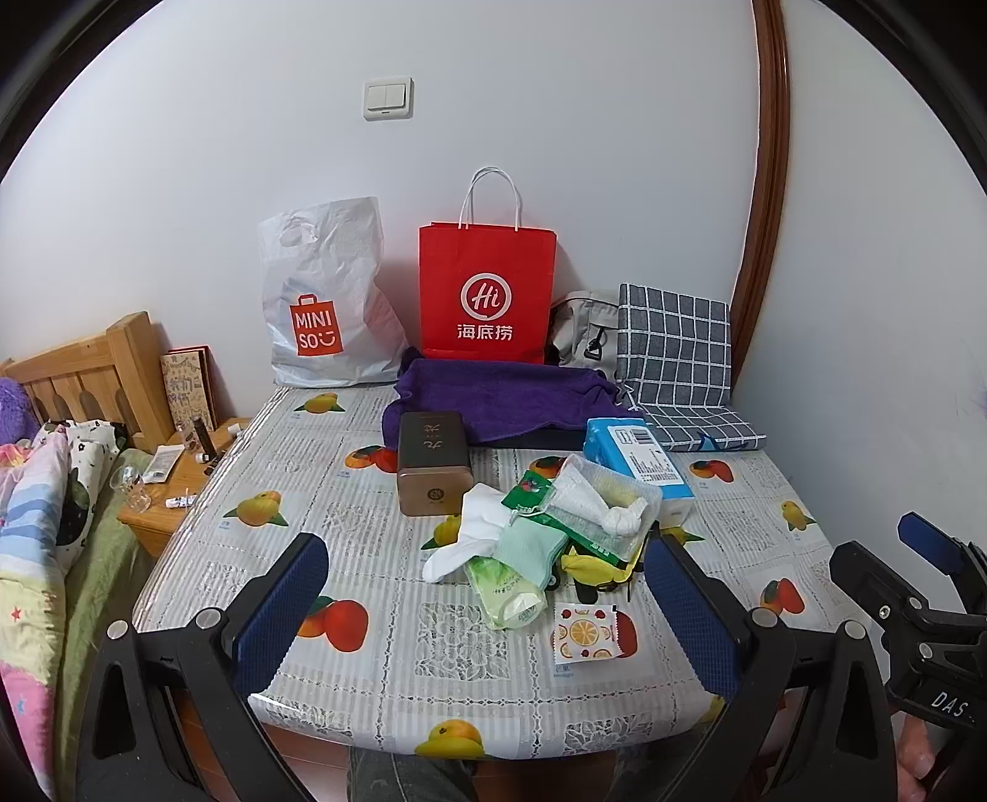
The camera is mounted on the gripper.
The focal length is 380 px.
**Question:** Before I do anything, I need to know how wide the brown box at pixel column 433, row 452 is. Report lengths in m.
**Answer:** 0.075 m.

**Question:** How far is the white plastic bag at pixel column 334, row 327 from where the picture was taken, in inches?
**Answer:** 21.5 in.

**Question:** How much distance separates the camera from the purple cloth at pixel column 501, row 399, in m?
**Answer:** 0.631 m.

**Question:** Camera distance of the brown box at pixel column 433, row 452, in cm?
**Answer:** 41.2 cm.

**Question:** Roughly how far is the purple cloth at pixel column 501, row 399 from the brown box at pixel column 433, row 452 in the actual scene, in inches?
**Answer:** 9.7 in.

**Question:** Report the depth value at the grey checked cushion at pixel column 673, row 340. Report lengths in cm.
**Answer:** 61.6 cm.

